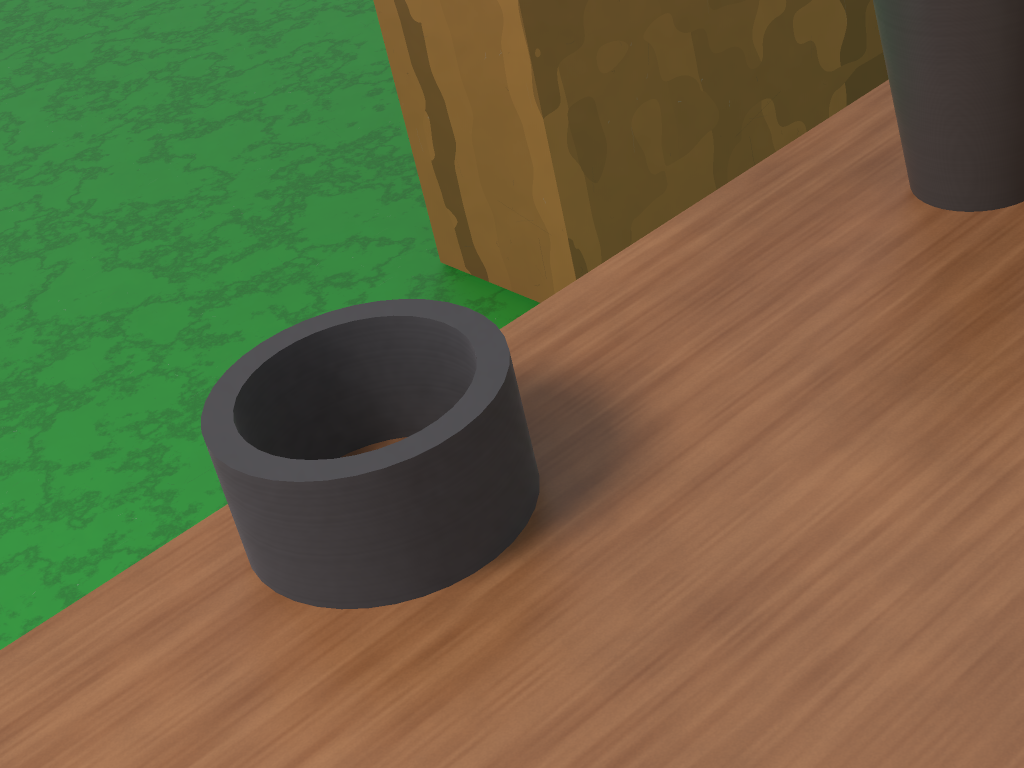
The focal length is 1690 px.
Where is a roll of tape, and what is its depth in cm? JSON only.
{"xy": [389, 495], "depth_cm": 47.8}
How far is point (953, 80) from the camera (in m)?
0.59
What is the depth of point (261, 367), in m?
0.53
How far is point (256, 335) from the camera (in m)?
2.13
